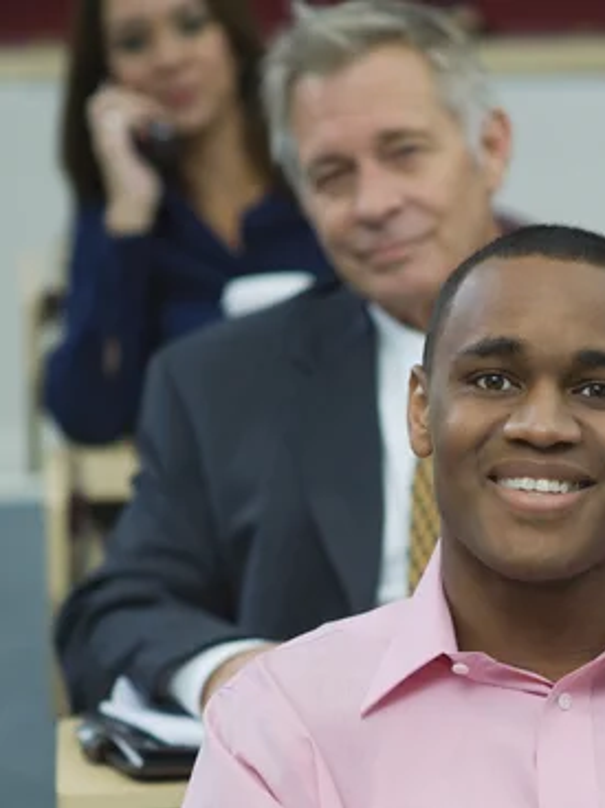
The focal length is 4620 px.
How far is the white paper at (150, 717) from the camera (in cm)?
412.4
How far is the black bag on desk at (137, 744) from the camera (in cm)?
405.4
